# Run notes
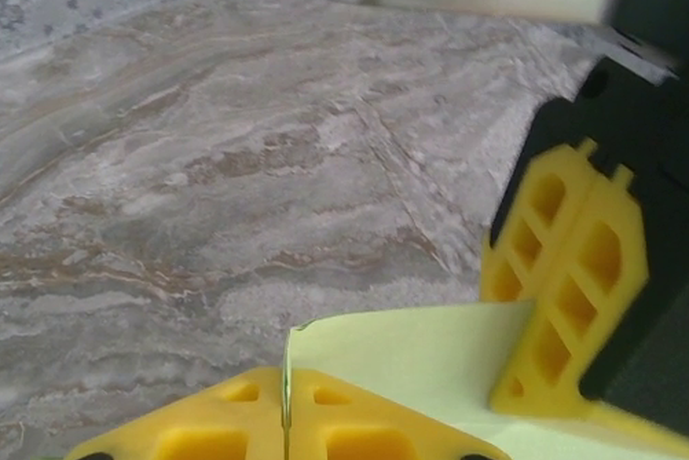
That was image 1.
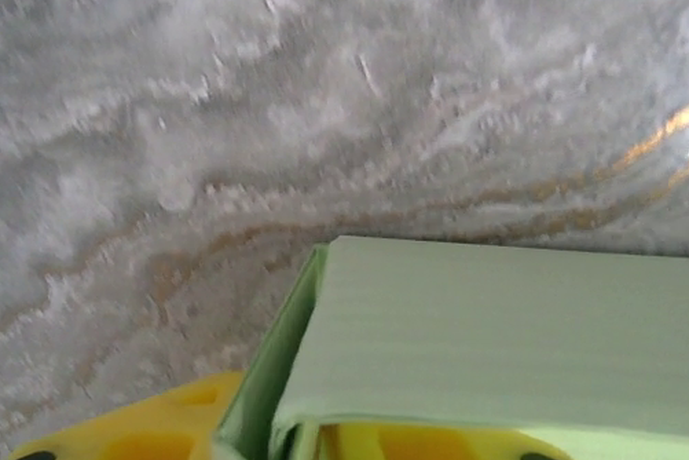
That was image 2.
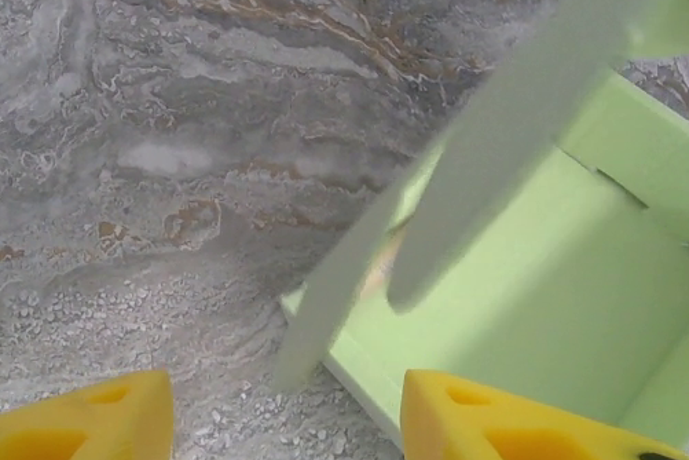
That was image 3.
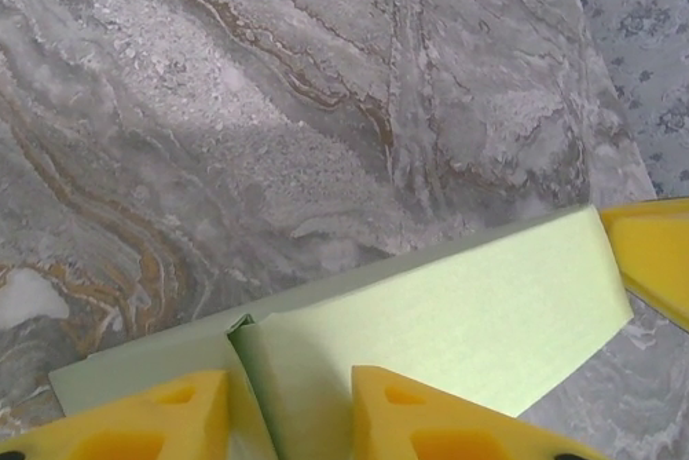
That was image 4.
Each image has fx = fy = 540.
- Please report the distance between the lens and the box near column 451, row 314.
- 119 millimeters
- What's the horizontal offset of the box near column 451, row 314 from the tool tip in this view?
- Right 37 millimeters
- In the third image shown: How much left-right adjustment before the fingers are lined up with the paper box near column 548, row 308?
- Right 106 millimeters
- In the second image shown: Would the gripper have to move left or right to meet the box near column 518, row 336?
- Right
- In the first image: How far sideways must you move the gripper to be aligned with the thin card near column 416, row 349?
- Right 27 millimeters
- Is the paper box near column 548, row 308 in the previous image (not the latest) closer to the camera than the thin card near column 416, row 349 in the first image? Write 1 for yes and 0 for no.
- 0
